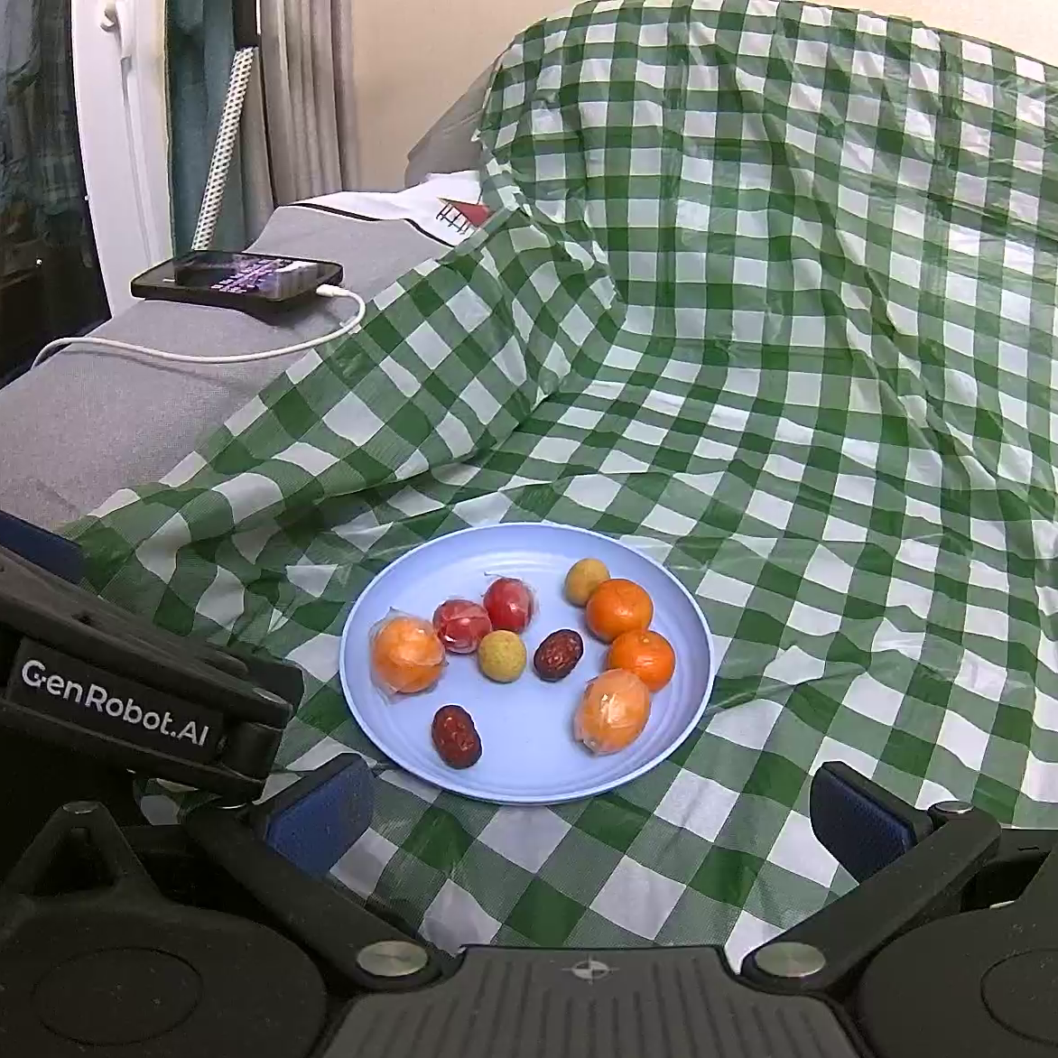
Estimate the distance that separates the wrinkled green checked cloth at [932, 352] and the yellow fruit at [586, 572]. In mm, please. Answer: 408
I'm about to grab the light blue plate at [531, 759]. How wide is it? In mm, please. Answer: 197
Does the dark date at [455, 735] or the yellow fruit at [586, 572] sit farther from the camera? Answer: yellow fruit
